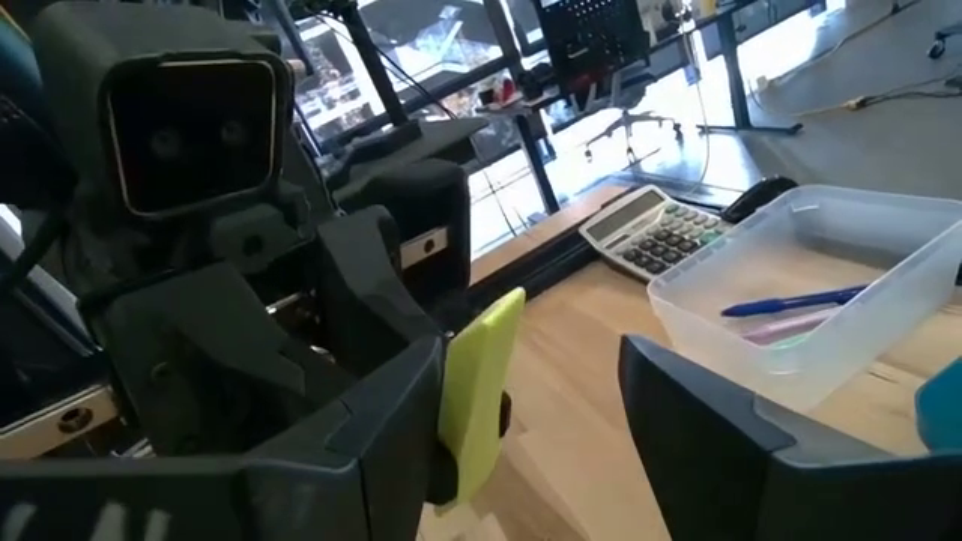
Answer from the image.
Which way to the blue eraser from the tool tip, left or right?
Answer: right
